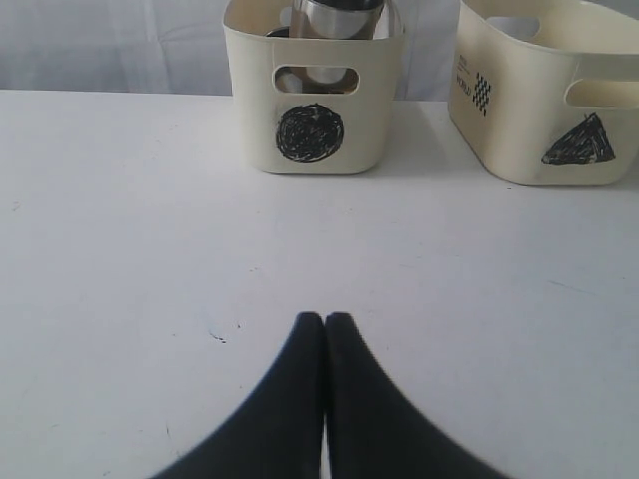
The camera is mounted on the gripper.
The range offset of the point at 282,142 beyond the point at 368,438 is 16.3 inches.
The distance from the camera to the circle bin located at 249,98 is 18.0 inches.
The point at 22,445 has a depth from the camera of 10.6 inches.
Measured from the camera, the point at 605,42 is 21.1 inches away.
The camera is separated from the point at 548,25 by 24.5 inches.
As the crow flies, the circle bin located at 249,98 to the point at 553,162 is 11.9 inches.
